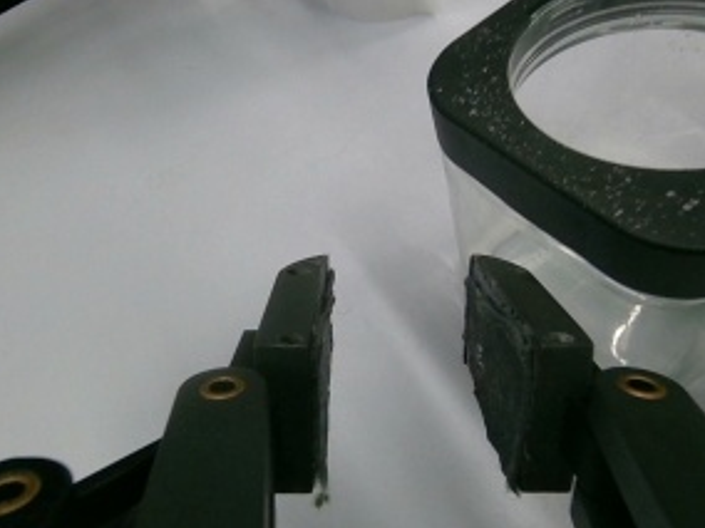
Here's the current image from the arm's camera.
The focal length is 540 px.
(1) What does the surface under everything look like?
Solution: It is a plain, whitish surface.
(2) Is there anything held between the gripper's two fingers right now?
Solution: No, the gripper is open and there is nothing between its fingers.
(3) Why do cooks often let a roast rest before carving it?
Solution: Resting helps the meat hold on to its juices when it is cut.
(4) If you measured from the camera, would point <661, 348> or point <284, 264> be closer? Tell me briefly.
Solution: That's point <661, 348>.
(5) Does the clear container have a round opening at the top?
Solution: Yes, it has a round opening at the top.
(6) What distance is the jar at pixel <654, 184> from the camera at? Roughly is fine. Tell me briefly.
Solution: Roughly 8 cm.
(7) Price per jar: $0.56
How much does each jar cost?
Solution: Each jar costs $0.56.
